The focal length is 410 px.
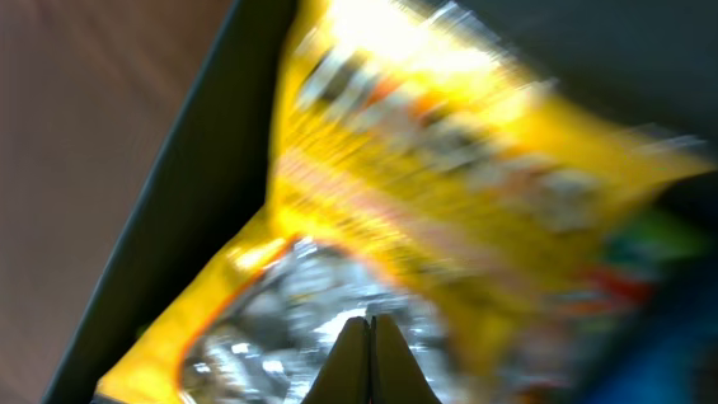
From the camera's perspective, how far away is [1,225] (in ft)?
0.783

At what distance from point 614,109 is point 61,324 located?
28.7 centimetres

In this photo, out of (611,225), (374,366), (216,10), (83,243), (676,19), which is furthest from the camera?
(83,243)

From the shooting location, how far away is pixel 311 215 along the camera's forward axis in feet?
0.395

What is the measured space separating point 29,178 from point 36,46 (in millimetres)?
73

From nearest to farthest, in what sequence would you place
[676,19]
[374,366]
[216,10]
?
[374,366] < [676,19] < [216,10]

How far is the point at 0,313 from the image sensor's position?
24.2 centimetres

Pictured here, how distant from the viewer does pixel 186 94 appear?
0.649 ft

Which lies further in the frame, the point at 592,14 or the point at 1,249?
the point at 1,249

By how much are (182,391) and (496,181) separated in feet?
0.372

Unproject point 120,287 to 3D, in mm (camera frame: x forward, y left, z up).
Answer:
(124, 71, -26)

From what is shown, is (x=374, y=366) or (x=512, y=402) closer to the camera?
(x=374, y=366)

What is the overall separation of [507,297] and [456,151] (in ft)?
0.146

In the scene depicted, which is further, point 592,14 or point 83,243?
point 83,243

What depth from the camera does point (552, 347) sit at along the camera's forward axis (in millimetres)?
122

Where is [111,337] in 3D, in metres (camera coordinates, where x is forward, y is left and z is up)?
(0.131, 0.079, -0.043)

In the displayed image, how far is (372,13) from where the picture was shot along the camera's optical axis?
112 millimetres

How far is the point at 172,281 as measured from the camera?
0.461 ft

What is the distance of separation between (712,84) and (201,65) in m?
0.205

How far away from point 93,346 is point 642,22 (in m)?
0.212

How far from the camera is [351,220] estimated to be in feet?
0.385

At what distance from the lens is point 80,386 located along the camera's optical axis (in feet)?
0.437

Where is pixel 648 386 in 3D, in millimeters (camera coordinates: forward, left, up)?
(112, -80, -51)
